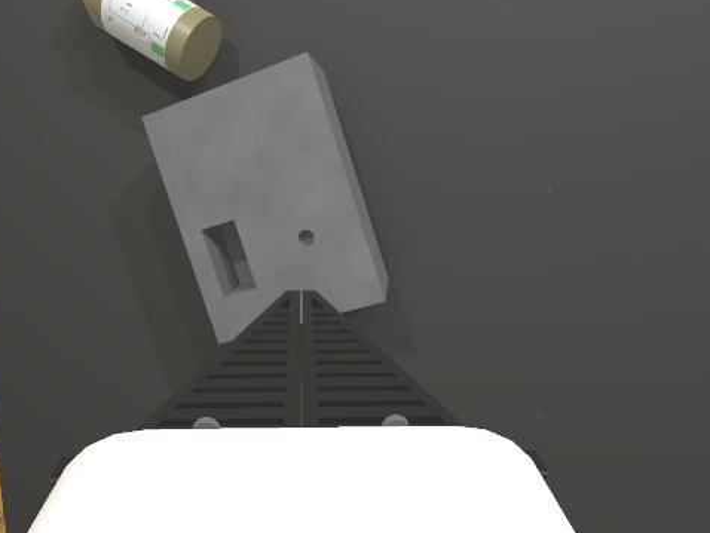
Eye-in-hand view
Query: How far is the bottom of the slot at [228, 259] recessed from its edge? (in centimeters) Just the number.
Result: 3.9
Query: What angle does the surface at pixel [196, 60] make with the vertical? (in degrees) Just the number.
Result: 0
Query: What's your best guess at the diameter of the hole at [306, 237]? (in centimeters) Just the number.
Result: 1.2
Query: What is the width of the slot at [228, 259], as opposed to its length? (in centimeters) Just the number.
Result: 2.9
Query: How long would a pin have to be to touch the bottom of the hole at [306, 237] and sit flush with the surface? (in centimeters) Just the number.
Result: 0.7
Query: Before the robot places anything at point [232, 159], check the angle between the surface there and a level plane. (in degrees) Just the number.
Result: 0
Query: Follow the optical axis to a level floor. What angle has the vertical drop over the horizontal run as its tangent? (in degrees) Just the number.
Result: 76
